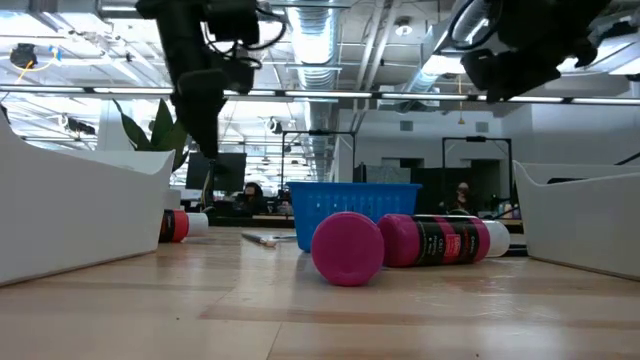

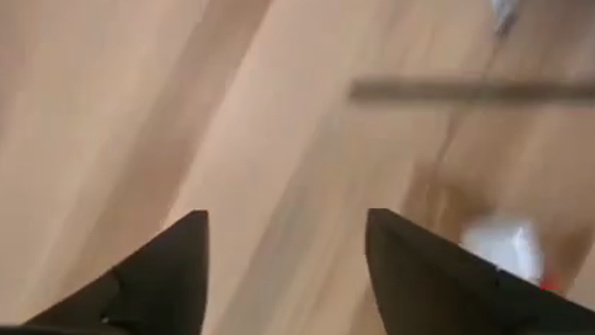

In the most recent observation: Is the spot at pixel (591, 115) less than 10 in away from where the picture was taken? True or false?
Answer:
true
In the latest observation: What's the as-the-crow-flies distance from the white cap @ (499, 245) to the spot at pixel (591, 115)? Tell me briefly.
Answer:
About 2.7 in apart.
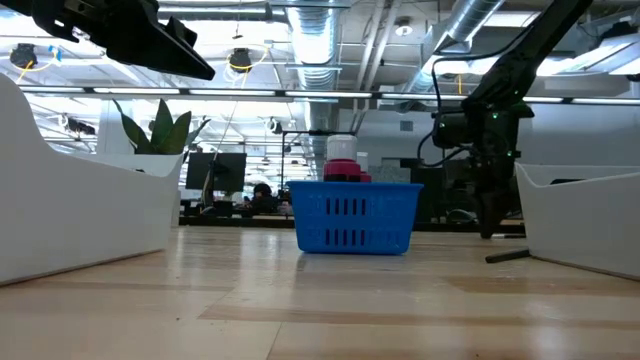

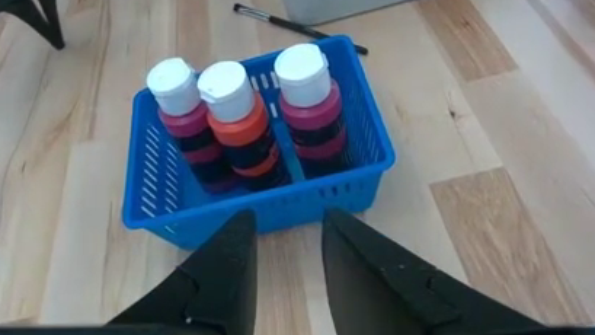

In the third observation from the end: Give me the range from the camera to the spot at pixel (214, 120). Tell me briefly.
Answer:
8.3 in.
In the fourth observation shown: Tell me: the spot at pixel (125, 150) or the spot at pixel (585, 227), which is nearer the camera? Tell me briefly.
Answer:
Closer: the spot at pixel (585, 227)
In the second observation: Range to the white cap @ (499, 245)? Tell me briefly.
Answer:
8.2 in from the camera.
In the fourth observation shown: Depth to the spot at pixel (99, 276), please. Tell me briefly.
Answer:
Maybe 12.1 in.
